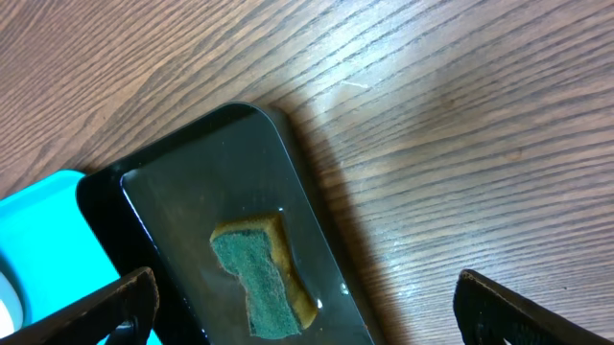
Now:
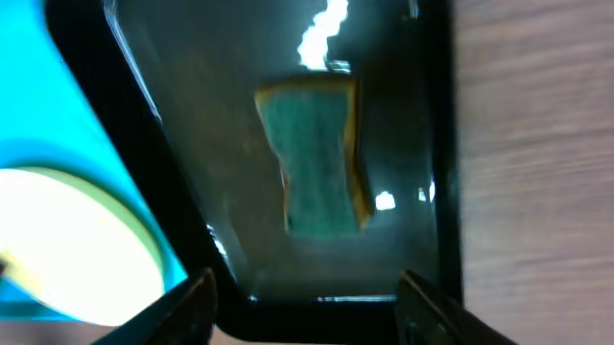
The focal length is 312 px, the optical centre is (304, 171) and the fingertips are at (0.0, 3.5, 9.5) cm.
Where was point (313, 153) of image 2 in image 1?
[251, 273]
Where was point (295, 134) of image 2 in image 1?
[237, 260]
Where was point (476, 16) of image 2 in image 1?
[324, 172]
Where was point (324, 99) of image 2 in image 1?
[251, 233]
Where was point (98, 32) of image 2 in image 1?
[115, 202]
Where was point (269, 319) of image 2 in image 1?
out of view
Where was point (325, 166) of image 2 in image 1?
[263, 281]
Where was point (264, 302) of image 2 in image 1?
out of view
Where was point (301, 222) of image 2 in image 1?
[259, 327]
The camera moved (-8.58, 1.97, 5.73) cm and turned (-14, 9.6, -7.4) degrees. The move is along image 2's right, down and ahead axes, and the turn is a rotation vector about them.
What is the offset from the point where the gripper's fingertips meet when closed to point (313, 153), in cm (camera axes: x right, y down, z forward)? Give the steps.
In image 1: (251, 273)
Lens distortion: small
With the camera's turn undone = (251, 273) rotated by (14, -9.6, 7.4) degrees = (191, 185)
Shift in x = 191 - 313 = -122 px
Pixels from centre = 191 - 304 = -113 px
Depth = (focal length × move right - pixels from centre × move ahead) / shift = (312 × (-8.58) - (-113) × 5.73) / (-122) = (-2676.96 - (-647.49)) / (-122) = -2029.47 / (-122) = 16.6 cm
Right of the camera = (x - centre x) × depth / focal length = (313 - 304) × 16.6 / 312 = 0.5 cm
Down from the camera = (y - centre y) × depth / focal length = (153 - 171) × 16.6 / 312 = -1.0 cm
Offset = (right, down, depth) - fingertips = (0.5, -1.0, 16.6) - (0.0, 3.5, 9.5) = (0.5, -4.5, 7.1) cm
If I closed now, would that point be between the fingertips? no
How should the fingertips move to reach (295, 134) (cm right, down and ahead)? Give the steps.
In image 1: (237, 260)
Lens distortion: small
With the camera's turn undone = (237, 260) rotated by (14, -9.6, 7.4) degrees = (177, 171)
Shift in x = 177 - 295 = -118 px
Pixels from centre = 177 - 304 = -127 px
Depth = (focal length × move right - pixels from centre × move ahead) / shift = (312 × (-8.58) - (-127) × 5.73) / (-118) = (-2676.96 - (-727.71)) / (-118) = -1949.25 / (-118) = 16.5 cm
Right of the camera = (x - centre x) × depth / focal length = (295 - 304) × 16.5 / 312 = -0.5 cm
Down from the camera = (y - centre y) × depth / focal length = (134 - 171) × 16.5 / 312 = -2.0 cm
Offset = (right, down, depth) - fingertips = (-0.5, -2.0, 16.5) - (0.0, 3.5, 9.5) = (-0.5, -5.5, 7.0) cm
If I closed now, would that point be between the fingertips? no
